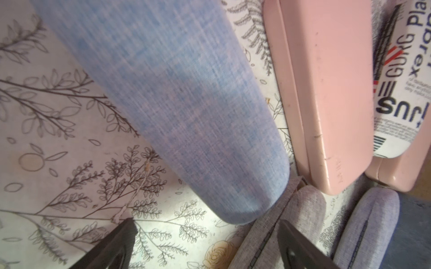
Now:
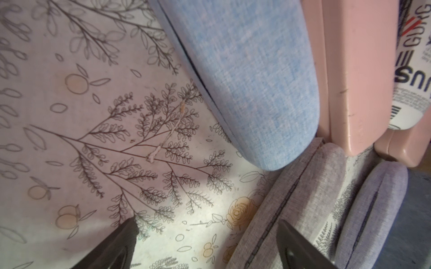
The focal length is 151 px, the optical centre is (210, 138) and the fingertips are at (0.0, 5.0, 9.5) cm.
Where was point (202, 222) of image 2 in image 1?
out of view
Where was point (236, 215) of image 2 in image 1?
[213, 259]
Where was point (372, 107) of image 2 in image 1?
[352, 146]
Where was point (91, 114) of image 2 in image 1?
[49, 188]
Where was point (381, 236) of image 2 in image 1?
[372, 267]
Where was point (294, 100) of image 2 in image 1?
[254, 165]
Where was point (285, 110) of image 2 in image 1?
[245, 176]
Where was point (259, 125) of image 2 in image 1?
[219, 193]
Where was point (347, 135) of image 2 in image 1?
[325, 177]
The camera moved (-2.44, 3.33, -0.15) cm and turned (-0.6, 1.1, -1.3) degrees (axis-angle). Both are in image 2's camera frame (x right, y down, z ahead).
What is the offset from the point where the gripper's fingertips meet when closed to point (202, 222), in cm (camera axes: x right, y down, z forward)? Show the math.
Same point in image 1: out of view, so can't triangulate
Estimated depth ≈ 11.9 cm
Right of the camera ≈ -0.6 cm
Down from the camera ≈ 6.2 cm
From the fingertips = (right, down, depth) - fingertips = (-0.6, 6.2, 11.9) - (0.0, 5.0, 9.5) = (-0.6, 1.2, 2.4) cm
Between the fingers? no
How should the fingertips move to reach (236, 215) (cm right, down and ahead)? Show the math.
Same point in image 1: (213, 259)
Lens distortion: small
With the camera's turn undone = (213, 259) rotated by (0.6, -1.1, 1.3) degrees = (207, 256)
Parallax in y = 256 - 215 = 41 px
Pixels from centre = 256 - 138 = 118 px
Depth = (focal length · move down - pixels from centre · move ahead) / parallax = (151 · 3.33 - 118 · (-0.15)) / 41 = (502.83 - (-17.7)) / 41 = 520.53 / 41 = 12.7 cm
Right of the camera ≈ 2.2 cm
Down from the camera ≈ 6.0 cm
From the fingertips = (right, down, depth) - fingertips = (2.2, 6.0, 12.7) - (0.0, 5.0, 9.5) = (2.2, 1.0, 3.2) cm
Between the fingers? no
